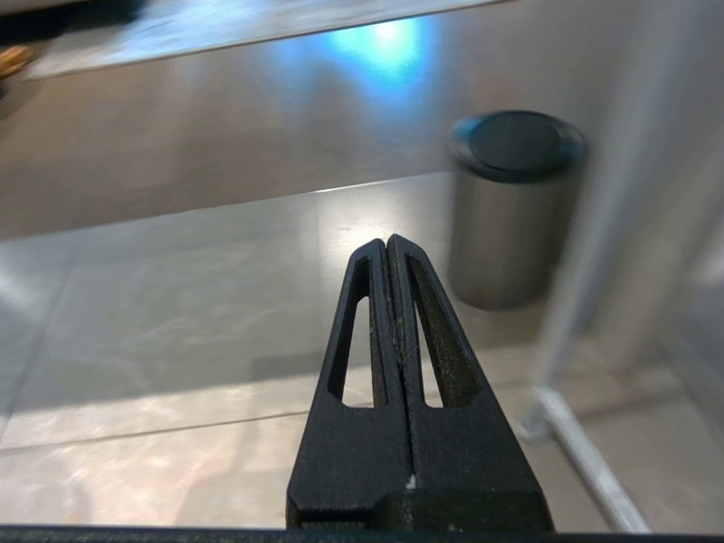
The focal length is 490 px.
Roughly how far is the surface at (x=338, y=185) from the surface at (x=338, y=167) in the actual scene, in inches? 3.2 in
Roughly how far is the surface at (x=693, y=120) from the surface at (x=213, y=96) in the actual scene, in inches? 56.6 in
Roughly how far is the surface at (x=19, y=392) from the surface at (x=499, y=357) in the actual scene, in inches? 36.4 in
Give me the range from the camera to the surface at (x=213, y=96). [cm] 162.3 cm
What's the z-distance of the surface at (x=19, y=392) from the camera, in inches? 36.2 in
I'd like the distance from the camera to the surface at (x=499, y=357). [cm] 88.1 cm
